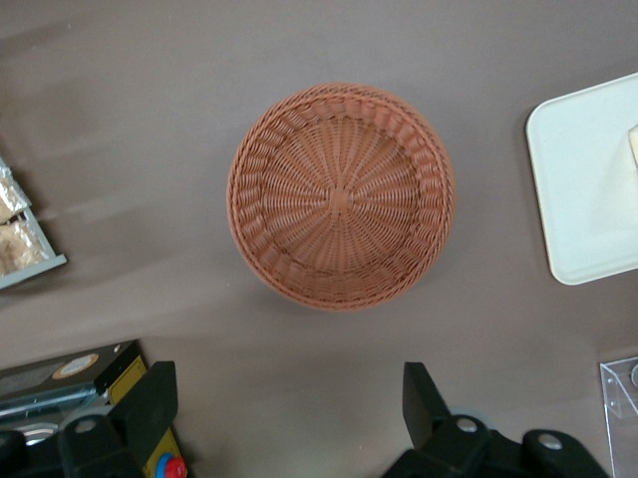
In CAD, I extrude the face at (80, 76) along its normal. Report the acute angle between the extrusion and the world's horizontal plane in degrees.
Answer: 90
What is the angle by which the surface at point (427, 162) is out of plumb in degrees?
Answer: 27
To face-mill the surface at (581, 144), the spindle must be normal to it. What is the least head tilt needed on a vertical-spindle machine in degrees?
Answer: 0
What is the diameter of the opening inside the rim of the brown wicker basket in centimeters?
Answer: 27.3
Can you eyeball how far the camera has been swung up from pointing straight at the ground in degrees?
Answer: 13
